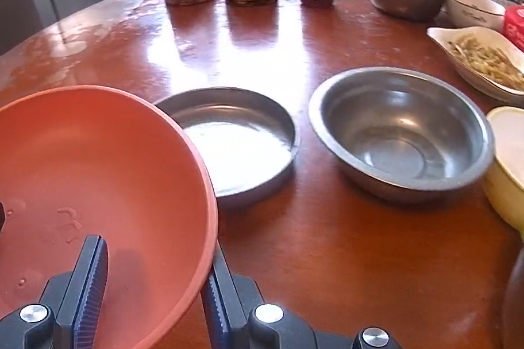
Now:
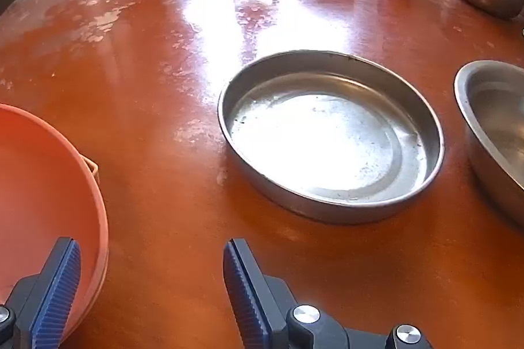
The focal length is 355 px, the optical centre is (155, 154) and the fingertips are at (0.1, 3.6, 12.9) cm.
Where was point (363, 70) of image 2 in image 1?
[245, 98]
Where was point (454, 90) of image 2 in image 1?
[312, 102]
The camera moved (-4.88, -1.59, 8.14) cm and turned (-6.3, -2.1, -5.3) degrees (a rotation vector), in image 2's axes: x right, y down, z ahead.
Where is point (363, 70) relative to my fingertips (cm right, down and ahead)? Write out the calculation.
Match in image 1: (245, 98)
Lens distortion: too large to triangulate
Depth by eye ≈ 21.3 cm
Right of the camera ≈ 14.5 cm
Down from the camera ≈ -5.8 cm
Offset = (right, down, depth) − fingertips = (14.5, -5.8, 21.3) − (0.1, 3.6, 12.9) = (14.4, -9.4, 8.4) cm
Between the fingers? no
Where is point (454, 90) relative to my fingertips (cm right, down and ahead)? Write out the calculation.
Match in image 1: (312, 102)
Lens distortion: too large to triangulate
Depth by eye ≈ 15.2 cm
Right of the camera ≈ 17.7 cm
Down from the camera ≈ -3.8 cm
Offset = (right, down, depth) − fingertips = (17.7, -3.8, 15.2) − (0.1, 3.6, 12.9) = (17.6, -7.4, 2.3) cm
Between the fingers? no
